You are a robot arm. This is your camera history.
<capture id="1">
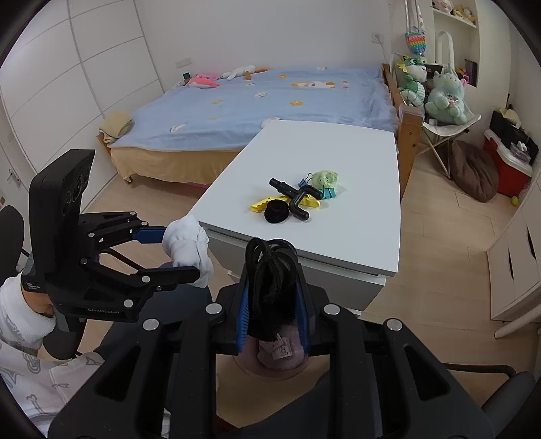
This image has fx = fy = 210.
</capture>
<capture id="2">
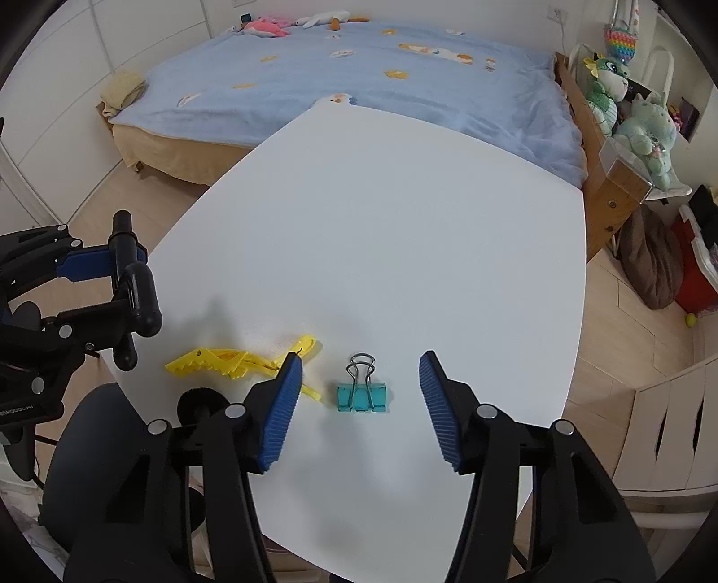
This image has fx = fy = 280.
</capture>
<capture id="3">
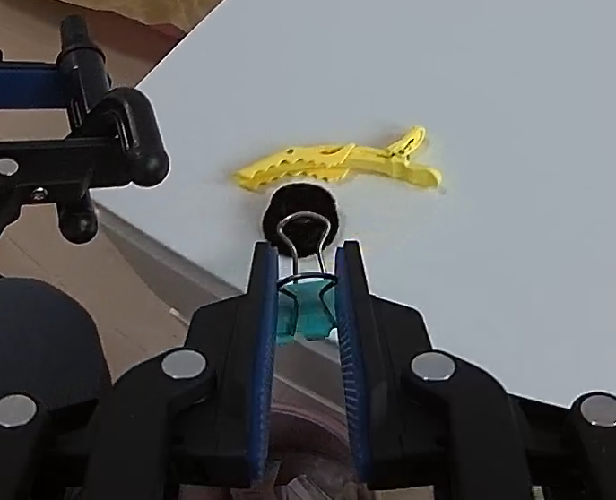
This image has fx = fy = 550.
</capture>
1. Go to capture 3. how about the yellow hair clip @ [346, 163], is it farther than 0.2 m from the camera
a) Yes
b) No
a
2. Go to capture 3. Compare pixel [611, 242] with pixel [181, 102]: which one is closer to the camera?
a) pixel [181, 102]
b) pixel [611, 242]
b
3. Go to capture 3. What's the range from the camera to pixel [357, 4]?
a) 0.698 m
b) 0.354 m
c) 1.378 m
b
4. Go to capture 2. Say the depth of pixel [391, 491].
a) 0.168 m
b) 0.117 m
b
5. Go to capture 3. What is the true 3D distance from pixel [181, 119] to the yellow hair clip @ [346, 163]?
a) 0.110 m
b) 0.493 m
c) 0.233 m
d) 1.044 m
a
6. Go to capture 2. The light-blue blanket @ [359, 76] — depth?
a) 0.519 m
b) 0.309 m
a
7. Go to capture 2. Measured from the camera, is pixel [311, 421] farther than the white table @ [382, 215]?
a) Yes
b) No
b
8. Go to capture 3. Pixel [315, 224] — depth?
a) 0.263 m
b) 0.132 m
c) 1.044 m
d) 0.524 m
a
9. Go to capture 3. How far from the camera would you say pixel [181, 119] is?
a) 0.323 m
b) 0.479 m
a
